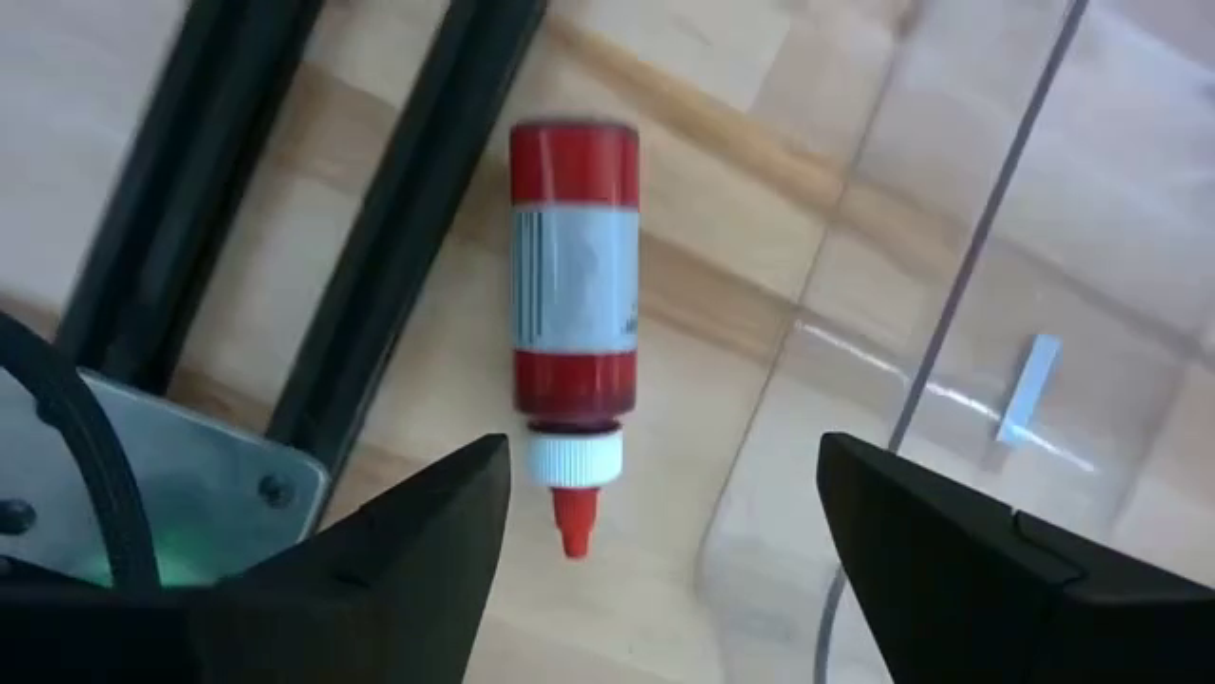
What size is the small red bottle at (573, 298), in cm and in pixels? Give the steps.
Physical size ≈ 12.0 cm
Edge pixels: (573, 118), (573, 557)
Size in pixels = 557 - 118 = 439 px
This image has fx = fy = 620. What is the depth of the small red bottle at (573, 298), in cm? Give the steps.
Depth = focal length · physical size / size in pixels = 620 · 12.0 / 439 = 16.9 cm
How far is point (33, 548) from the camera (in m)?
0.152
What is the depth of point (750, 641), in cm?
21.4
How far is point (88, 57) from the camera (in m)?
0.161
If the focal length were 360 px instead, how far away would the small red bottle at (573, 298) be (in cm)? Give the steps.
Depth = focal length · physical size / size in pixels = 360 · 12.0 / 439 = 9.8 cm
